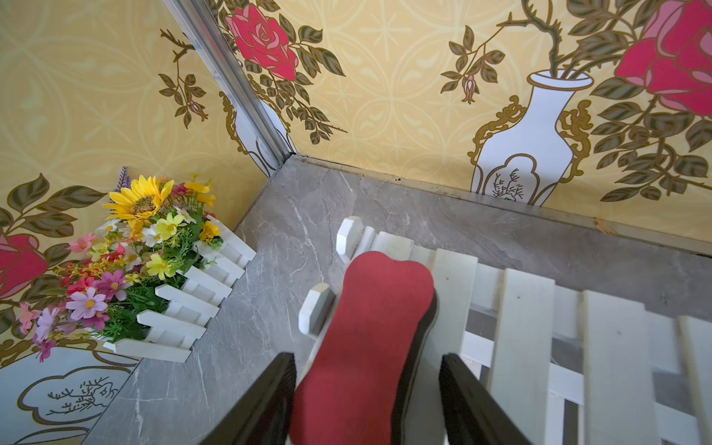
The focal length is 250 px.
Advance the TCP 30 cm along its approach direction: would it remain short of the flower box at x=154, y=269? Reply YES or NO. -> NO
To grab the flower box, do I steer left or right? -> The flower box? left.
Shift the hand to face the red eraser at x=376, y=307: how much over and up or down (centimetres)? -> Move 0.5 cm to the right and 1.7 cm up to align with the red eraser.
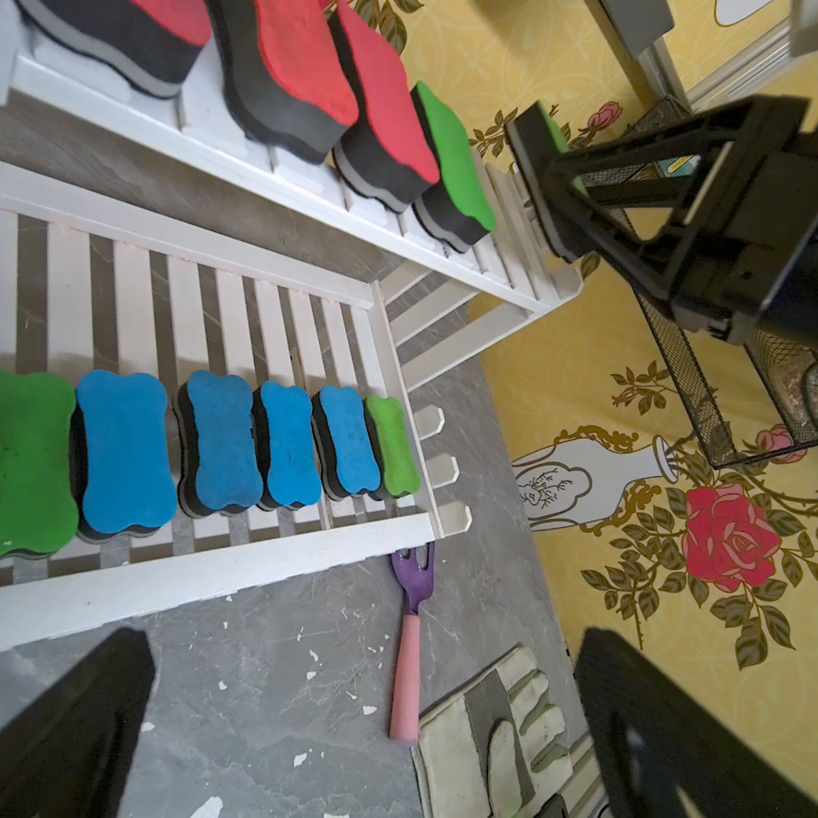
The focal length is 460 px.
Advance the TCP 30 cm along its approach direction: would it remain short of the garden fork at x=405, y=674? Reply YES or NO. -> NO
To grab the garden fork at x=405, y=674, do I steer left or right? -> The garden fork at x=405, y=674? right.
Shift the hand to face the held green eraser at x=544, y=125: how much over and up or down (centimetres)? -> Move 9.0 cm to the right and 9.8 cm up to align with the held green eraser at x=544, y=125.
